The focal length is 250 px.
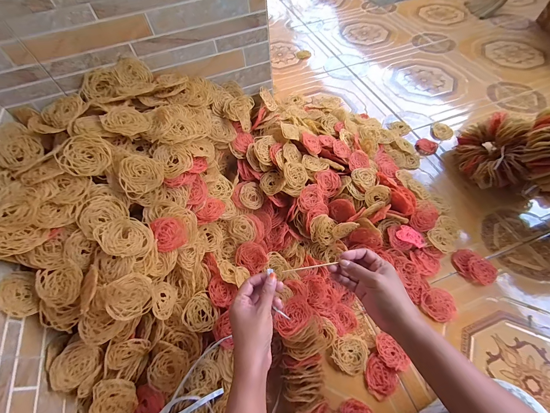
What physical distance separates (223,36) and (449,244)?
0.632m

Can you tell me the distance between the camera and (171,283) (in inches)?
17.39

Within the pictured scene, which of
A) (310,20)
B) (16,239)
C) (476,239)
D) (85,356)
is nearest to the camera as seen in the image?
(16,239)

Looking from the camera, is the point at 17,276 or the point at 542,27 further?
the point at 542,27

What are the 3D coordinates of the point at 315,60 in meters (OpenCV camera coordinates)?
(0.166, -0.591, 1.015)

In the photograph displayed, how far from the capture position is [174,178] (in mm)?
408

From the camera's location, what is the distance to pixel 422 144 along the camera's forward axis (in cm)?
72.2

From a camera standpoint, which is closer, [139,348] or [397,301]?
[397,301]

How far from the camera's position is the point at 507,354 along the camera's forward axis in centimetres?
44.4

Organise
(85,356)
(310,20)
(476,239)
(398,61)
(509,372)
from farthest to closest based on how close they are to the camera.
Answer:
(310,20)
(398,61)
(476,239)
(509,372)
(85,356)

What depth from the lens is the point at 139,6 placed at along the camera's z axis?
1.328ft

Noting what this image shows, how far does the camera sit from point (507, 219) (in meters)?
0.582

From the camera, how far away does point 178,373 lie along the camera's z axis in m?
0.399

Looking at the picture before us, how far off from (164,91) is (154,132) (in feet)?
0.415

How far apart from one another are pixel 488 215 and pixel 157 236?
71.6 centimetres

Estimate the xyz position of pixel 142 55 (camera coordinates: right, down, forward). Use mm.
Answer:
(-244, -278, 460)

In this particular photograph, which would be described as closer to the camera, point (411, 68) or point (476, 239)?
point (476, 239)

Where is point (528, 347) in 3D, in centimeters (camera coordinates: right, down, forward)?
(45.2, 25.2, 44.7)

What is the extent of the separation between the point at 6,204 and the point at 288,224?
44.4cm

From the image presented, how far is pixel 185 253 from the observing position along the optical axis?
0.432m

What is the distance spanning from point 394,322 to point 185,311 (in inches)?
12.79

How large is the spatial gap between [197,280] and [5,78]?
46.3 cm

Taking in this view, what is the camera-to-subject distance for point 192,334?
420mm
